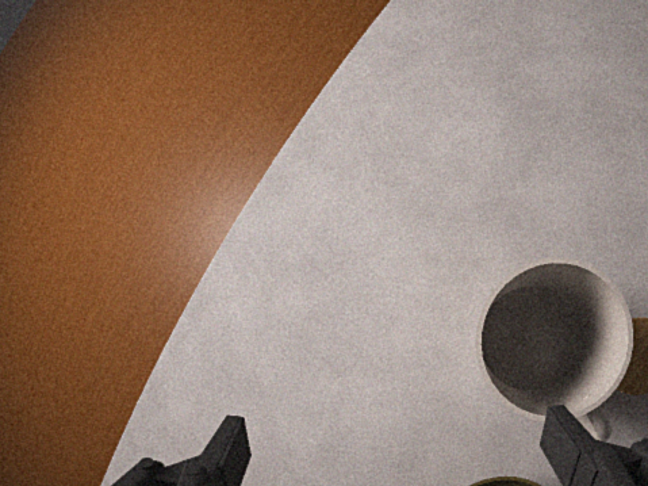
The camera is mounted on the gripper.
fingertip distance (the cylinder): 22 cm
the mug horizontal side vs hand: right
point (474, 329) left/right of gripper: right
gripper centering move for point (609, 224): right: 19 cm; up: 5 cm
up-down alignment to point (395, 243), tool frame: up: 2 cm
